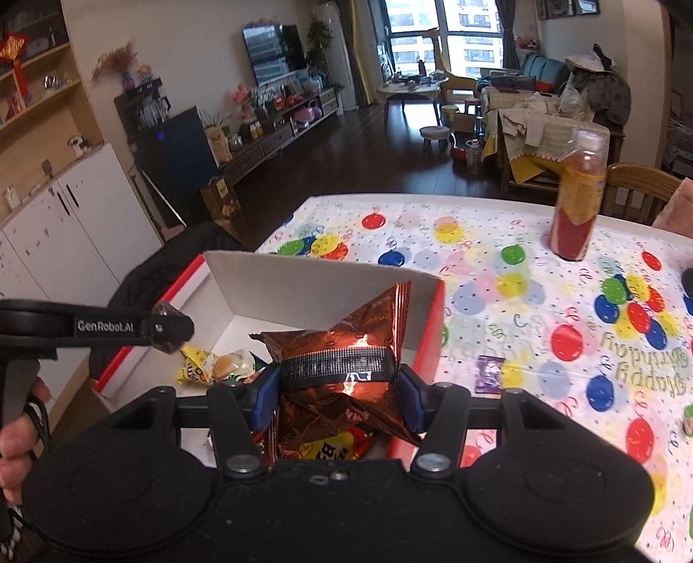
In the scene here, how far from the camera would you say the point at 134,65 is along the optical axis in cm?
145.9

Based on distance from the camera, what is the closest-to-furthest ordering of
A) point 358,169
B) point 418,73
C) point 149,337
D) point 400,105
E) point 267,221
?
point 149,337 < point 267,221 < point 358,169 < point 418,73 < point 400,105

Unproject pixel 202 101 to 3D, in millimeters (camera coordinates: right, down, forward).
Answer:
(-1191, -1685, 2258)

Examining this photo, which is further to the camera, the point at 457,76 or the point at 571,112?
the point at 457,76

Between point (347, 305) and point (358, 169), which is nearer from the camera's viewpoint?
point (347, 305)

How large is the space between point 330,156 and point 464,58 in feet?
9.16

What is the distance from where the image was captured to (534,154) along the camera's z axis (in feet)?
4.92

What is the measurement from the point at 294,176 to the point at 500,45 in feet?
11.66

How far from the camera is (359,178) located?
7.799ft

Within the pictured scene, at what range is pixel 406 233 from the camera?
0.49m

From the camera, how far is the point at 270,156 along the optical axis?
2.77 m

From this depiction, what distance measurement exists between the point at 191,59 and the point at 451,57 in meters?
3.48

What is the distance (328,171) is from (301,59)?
2157mm

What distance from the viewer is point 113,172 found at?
1417mm

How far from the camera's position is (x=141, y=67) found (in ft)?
4.97

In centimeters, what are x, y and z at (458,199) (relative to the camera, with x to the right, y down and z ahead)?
(21.2, -17.1, 53.4)

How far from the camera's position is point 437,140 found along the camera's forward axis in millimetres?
2669

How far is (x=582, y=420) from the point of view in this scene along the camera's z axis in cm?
23.0

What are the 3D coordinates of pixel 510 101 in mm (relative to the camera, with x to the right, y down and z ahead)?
(1239, -1412, 1808)

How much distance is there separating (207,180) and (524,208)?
2.20 meters

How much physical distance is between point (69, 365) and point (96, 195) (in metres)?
0.97

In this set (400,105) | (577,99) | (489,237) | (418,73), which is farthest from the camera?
(400,105)

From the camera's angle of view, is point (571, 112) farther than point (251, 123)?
No
